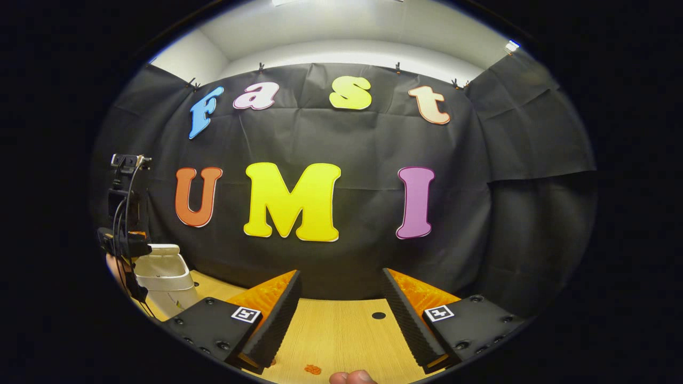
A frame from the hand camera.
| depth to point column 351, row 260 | 0.573 m |
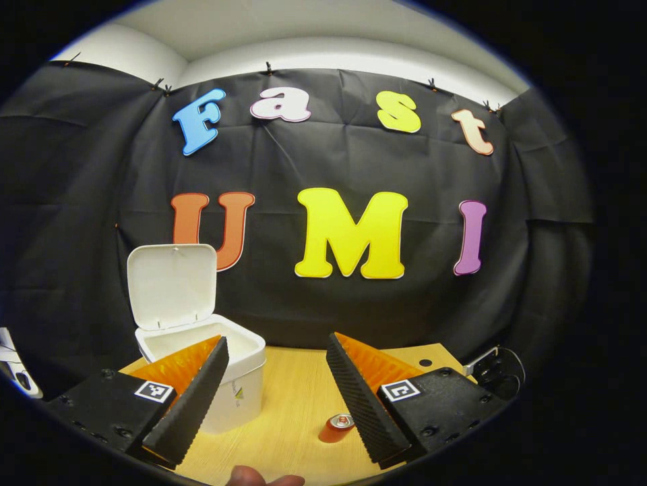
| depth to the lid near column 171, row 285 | 0.327 m |
